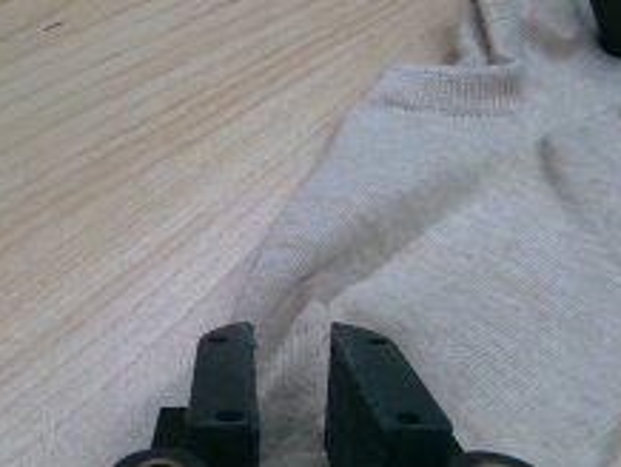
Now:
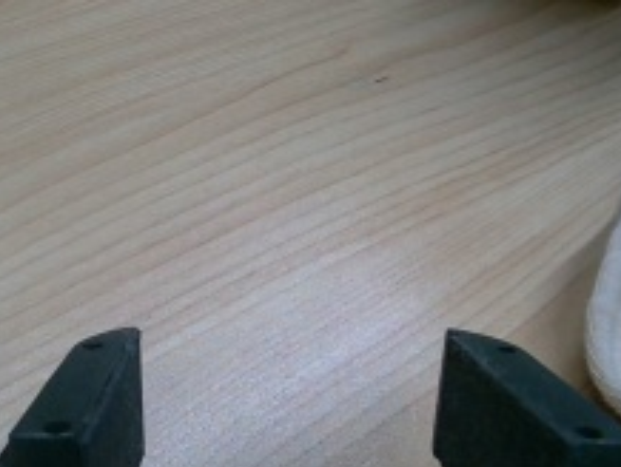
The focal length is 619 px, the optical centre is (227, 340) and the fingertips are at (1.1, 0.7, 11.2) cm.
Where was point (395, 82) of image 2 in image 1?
[71, 27]
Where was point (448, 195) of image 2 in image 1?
[102, 172]
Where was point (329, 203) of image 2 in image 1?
out of view
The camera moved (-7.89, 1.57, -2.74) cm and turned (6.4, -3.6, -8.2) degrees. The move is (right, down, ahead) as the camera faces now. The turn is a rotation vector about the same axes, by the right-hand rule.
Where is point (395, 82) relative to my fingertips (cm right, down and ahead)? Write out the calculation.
Same point in image 1: (71, 27)
Lens distortion: small
Corrected for the turn = (71, 27) rotated by (-6.4, 3.6, 8.2) degrees = (157, 97)
Parallax in x = 157 − 395 = -238 px
Pixels from centre = 157 − 227 = -70 px
Depth = (focal length × move right − pixels from centre × move ahead) ÷ parallax = (619 × (-7.89) − (-70) × (-2.74)) ÷ (-238) = (-4883.91 − 191.8) ÷ (-238) = -5075.71 ÷ (-238) = 21.3 cm
Right of the camera = (x − centre x) × depth ÷ focal length = (395 − 227) × 21.3 ÷ 619 = 5.8 cm
Down from the camera = (y − centre y) × depth ÷ focal length = (82 − 340) × 21.3 ÷ 619 = -8.9 cm
From the fingertips = (right, down, depth) − fingertips = (5.8, -8.9, 21.3) − (1.1, 0.7, 11.2) = (4.7, -9.6, 10.1) cm
Is that point where the fingertips would close? no
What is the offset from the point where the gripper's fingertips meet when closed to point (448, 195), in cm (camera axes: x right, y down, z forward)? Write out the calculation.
Same point in image 1: (102, 172)
Lens distortion: small
Corrected for the turn = (102, 172) rotated by (-6.4, 3.6, 8.2) degrees = (164, 233)
Parallax in x = 164 − 448 = -284 px
Pixels from centre = 164 − 227 = -63 px
Depth = (focal length × move right − pixels from centre × move ahead) ÷ parallax = (619 × (-7.89) − (-63) × (-2.74)) ÷ (-284) = (-4883.91 − 172.62) ÷ (-284) = -5056.53 ÷ (-284) = 17.8 cm
Right of the camera = (x − centre x) × depth ÷ focal length = (448 − 227) × 17.8 ÷ 619 = 6.4 cm
Down from the camera = (y − centre y) × depth ÷ focal length = (195 − 340) × 17.8 ÷ 619 = -4.2 cm
From the fingertips = (right, down, depth) − fingertips = (6.4, -4.2, 17.8) − (1.1, 0.7, 11.2) = (5.3, -4.9, 6.6) cm
Is that point where the fingertips would close? no
